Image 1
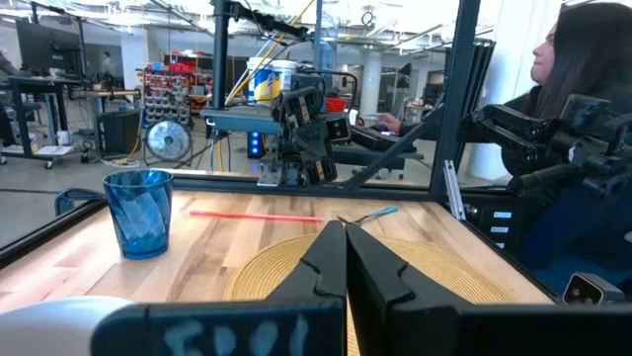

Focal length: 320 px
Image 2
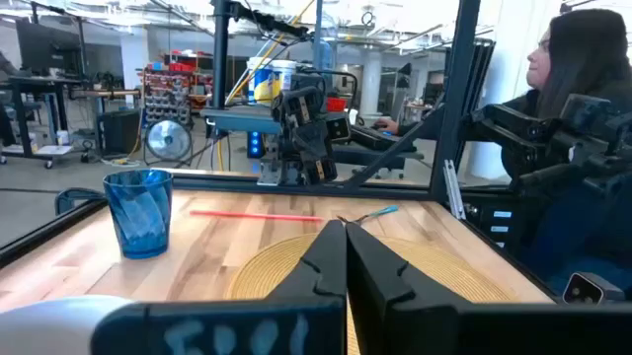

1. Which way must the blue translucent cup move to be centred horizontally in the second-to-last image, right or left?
right
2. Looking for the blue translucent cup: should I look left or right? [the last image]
left
